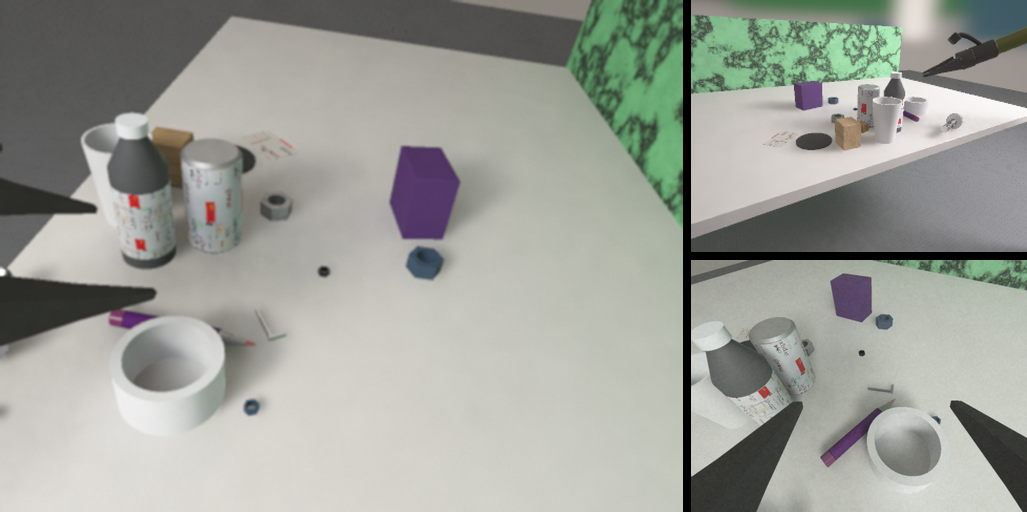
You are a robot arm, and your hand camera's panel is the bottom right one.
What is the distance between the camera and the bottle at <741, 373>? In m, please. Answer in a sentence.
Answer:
The bottle at <741, 373> has a depth from the camera of 0.179m.
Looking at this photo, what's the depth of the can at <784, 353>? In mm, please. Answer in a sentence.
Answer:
The distance between the lens and the can at <784, 353> is 245mm.
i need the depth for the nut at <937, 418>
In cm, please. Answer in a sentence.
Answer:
Along the camera's viewing axis, the nut at <937, 418> is 26.2cm out.
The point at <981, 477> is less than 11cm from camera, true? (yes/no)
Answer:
no
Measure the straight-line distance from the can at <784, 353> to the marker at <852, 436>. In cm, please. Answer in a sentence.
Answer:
The distance from the can at <784, 353> to the marker at <852, 436> is 15.4cm.
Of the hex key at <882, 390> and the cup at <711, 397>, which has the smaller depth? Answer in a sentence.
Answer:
Of the two, the hex key at <882, 390> and the cup at <711, 397>, the one nearest the camera is the cup.
